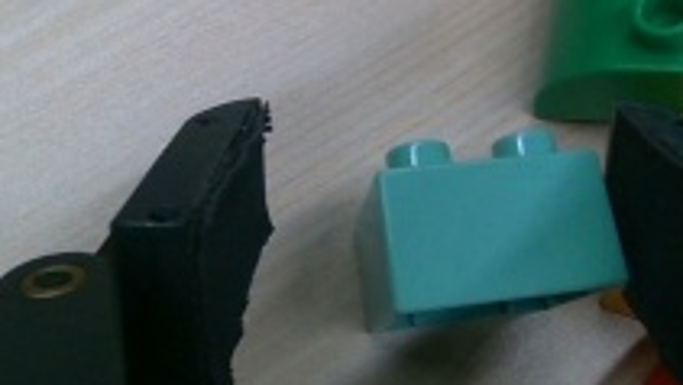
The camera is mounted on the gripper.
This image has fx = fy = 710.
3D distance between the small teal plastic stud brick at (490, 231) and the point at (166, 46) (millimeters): 76
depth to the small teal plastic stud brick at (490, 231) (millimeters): 84
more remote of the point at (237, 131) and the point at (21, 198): point at (21, 198)
